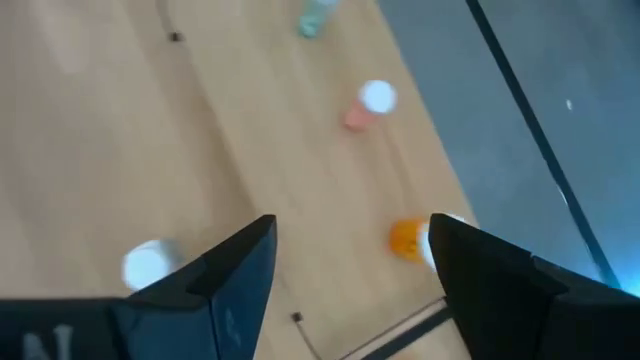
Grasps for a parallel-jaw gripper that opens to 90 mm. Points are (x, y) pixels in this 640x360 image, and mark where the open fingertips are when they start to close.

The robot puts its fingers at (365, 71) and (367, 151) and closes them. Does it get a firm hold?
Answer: Yes

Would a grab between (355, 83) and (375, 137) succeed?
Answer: Yes

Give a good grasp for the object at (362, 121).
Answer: [[346, 89], [383, 130]]

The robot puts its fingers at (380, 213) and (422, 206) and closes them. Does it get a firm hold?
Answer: No

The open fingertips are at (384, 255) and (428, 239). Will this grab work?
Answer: Yes

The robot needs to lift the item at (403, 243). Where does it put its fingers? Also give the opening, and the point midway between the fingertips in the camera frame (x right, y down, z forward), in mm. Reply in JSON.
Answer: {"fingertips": [[398, 272], [414, 207]], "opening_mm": 56, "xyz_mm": [73, 52, 270]}

